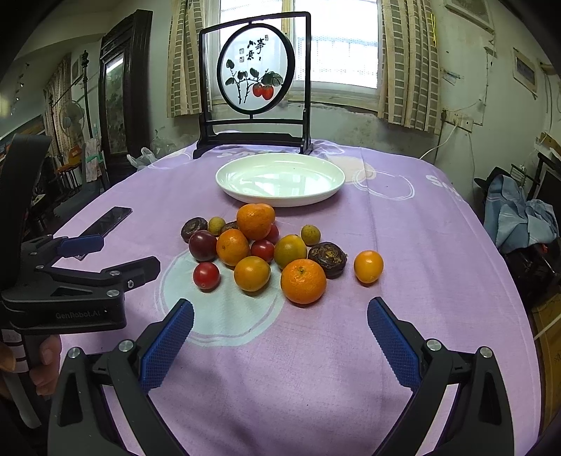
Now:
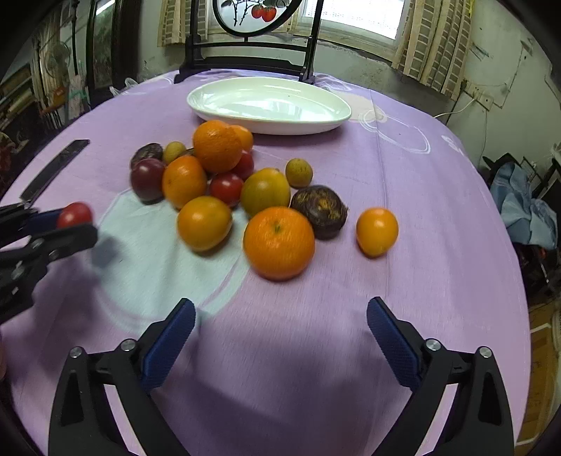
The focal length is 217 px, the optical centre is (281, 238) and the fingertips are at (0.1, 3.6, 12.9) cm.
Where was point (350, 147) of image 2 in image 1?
[346, 208]
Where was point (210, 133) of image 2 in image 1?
[250, 214]
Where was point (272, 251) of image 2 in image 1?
[300, 284]
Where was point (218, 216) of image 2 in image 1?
[263, 268]
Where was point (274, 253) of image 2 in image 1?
[301, 285]
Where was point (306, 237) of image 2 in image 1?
[320, 275]
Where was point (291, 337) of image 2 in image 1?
[317, 338]
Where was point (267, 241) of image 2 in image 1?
[296, 279]
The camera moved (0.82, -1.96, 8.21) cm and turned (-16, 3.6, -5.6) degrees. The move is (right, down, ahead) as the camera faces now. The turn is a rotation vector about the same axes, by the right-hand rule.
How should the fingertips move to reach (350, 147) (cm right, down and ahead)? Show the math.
Same point in image 1: (346, 208)
Lens distortion: too large to triangulate
Depth by eye ≈ 26.5 cm
Right of the camera ≈ 9.4 cm
Down from the camera ≈ -12.4 cm
From the fingertips = (right, down, depth) - fingertips = (9.4, -12.4, 26.5) - (0.1, 3.6, 12.9) = (9.3, -16.0, 13.6) cm
Between the fingers? no
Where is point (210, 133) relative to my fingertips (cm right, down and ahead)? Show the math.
Same point in image 1: (250, 214)
Lens distortion: too large to triangulate
Depth by eye ≈ 14.2 cm
Right of the camera ≈ -5.3 cm
Down from the camera ≈ -7.9 cm
From the fingertips = (right, down, depth) - fingertips = (-5.3, -7.9, 14.2) - (0.1, 3.6, 12.9) = (-5.4, -11.5, 1.3) cm
Between the fingers? no
